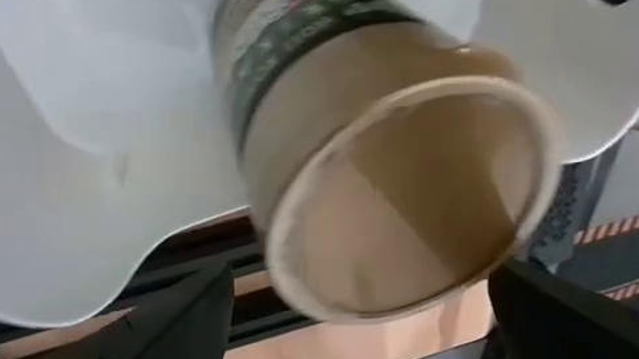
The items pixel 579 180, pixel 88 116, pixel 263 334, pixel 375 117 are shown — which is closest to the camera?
pixel 375 117

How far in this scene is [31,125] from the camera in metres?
0.145

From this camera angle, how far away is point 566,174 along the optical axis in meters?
0.661

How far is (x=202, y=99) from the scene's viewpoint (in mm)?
170

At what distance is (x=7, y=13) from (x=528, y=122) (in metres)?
0.156

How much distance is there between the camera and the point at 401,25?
81mm

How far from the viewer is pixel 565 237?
0.753 metres

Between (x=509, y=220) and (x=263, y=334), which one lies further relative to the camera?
(x=263, y=334)

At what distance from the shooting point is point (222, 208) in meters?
0.140

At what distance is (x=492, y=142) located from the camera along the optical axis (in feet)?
0.273

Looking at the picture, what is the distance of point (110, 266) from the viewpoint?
123mm

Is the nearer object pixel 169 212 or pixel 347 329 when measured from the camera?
pixel 169 212

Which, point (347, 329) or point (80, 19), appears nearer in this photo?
point (80, 19)

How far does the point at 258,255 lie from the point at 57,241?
0.102 metres

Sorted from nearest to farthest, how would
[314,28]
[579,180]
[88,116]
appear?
[314,28]
[88,116]
[579,180]

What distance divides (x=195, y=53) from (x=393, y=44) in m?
0.107

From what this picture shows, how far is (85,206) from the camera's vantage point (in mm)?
126

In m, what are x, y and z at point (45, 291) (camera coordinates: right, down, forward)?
(-0.072, 0.030, 0.111)

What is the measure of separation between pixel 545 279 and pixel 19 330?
0.223m

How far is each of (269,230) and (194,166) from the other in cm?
8.6

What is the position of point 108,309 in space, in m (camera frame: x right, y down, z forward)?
(-0.101, 0.062, 0.199)

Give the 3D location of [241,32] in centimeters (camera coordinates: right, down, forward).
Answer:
(-2.0, -3.7, 10.9)

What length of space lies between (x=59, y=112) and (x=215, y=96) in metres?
0.058
